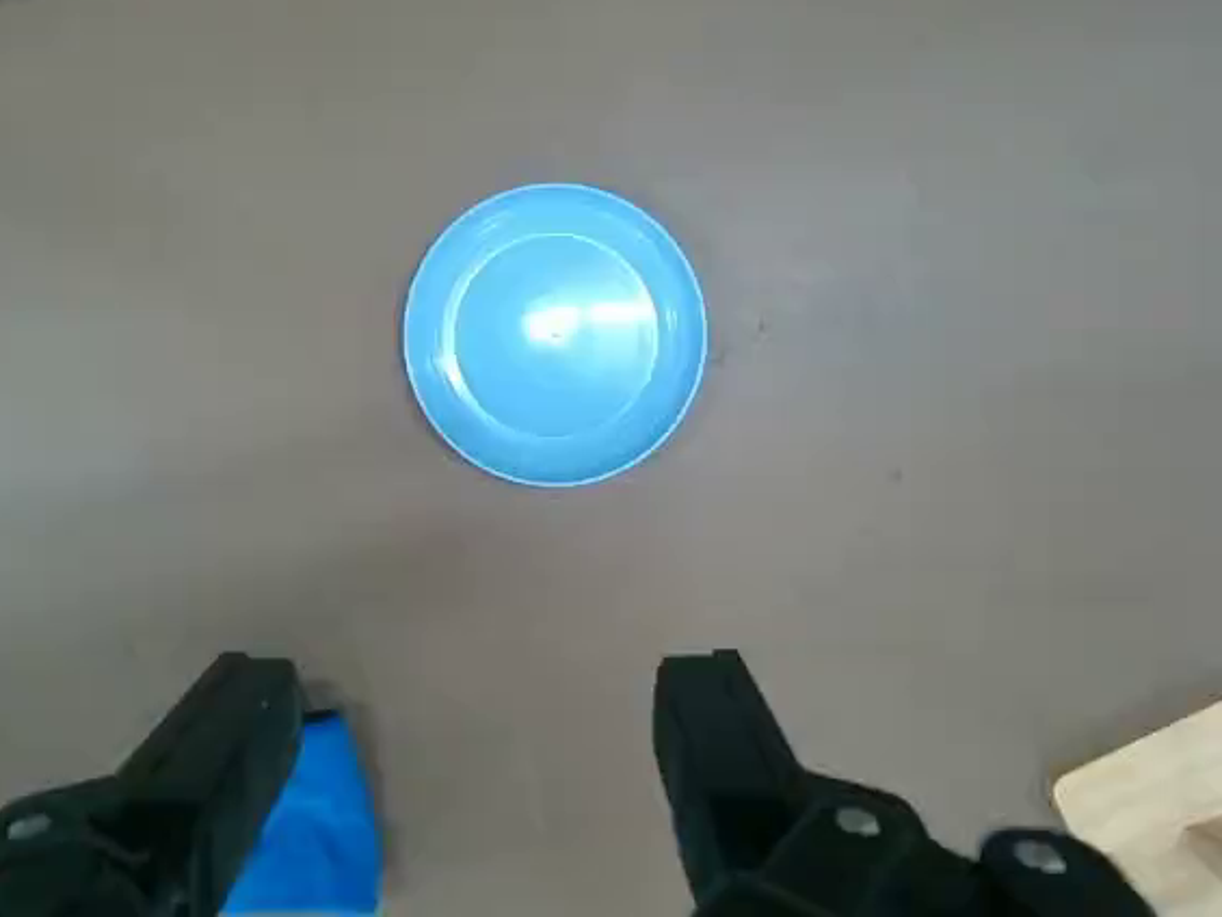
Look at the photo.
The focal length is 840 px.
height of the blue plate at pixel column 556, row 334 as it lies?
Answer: 0.7 in
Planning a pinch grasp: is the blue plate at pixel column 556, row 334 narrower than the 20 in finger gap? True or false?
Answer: true
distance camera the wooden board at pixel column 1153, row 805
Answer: 22.7 in
